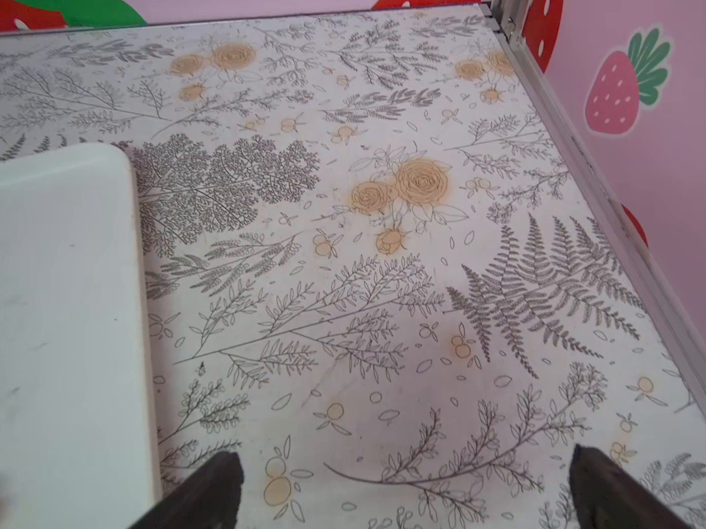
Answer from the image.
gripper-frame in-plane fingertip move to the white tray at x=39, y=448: 7.2 inches to the left, 2.3 inches down.
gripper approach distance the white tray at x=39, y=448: 2.0 inches.
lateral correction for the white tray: Left.
